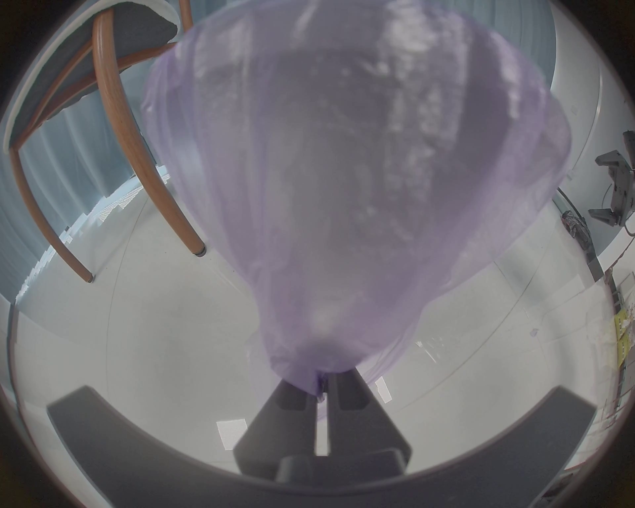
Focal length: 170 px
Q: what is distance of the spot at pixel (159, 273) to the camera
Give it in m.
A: 0.294 m
